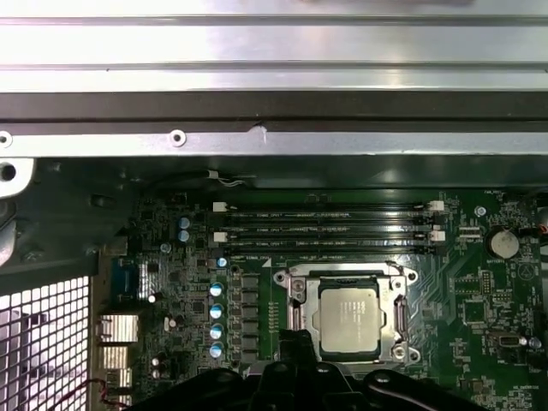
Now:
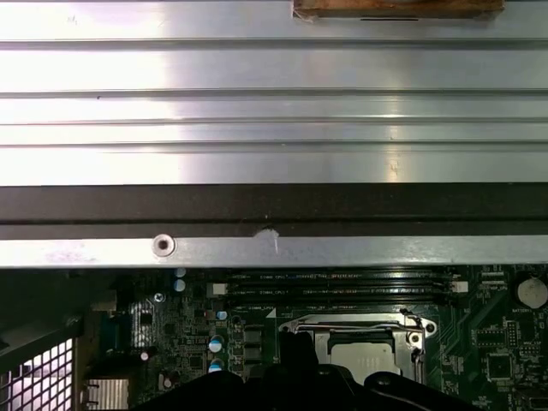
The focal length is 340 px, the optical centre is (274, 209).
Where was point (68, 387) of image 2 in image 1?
[85, 318]
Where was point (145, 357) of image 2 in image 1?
[152, 300]
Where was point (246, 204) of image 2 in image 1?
[241, 105]
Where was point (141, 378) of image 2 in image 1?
[149, 319]
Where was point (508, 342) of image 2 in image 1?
[482, 289]
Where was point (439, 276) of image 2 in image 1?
[420, 229]
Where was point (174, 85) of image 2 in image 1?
[178, 58]
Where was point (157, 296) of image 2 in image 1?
[163, 247]
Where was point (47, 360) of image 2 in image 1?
[68, 288]
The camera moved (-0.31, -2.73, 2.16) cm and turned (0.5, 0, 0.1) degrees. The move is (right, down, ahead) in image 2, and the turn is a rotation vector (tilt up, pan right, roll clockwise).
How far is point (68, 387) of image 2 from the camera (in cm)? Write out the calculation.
Same point in image 1: (85, 318)
Lens distortion: small
Without the rotation = (85, 318) rotated by (-0.5, 0, -0.1) degrees = (85, 322)
Parallax in y = 322 - 387 = -65 px
Pixels from centre = 322 - 209 = 113 px
Depth = (focal length × move down - pixels from centre × move ahead) / parallax = (340 × (-2.73) - 113 × 2.16) / (-65) = (-928.2 - 244.08) / (-65) = -1172.28 / (-65) = 18.0 cm
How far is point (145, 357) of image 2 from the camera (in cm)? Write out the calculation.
Same point in image 1: (152, 300)
Lens distortion: small
Without the rotation = (152, 300) rotated by (-0.5, 0, -0.1) degrees = (152, 303)
Parallax in y = 303 - 357 = -54 px
Pixels from centre = 303 - 209 = 94 px
Depth = (focal length × move down - pixels from centre × move ahead) / parallax = (340 × (-2.73) - 94 × 2.16) / (-54) = (-928.2 - 203.04) / (-54) = -1131.24 / (-54) = 20.9 cm
